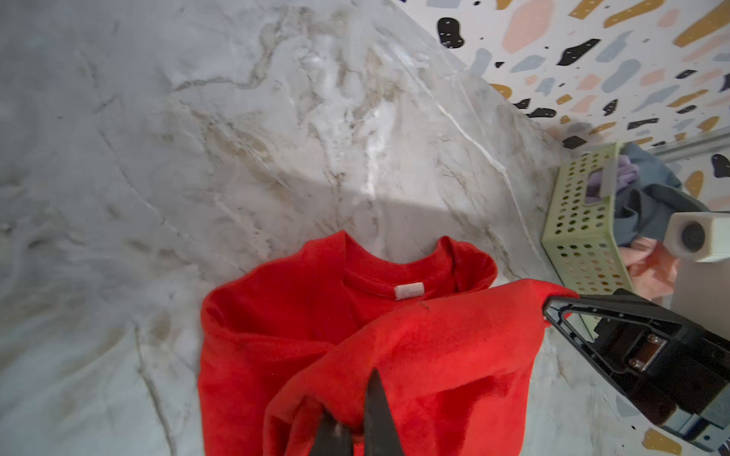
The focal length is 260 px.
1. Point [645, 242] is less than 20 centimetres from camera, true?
no
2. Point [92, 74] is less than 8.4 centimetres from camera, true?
no
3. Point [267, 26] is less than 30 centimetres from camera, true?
yes
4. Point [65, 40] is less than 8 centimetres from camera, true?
no
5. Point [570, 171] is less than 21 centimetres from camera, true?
no
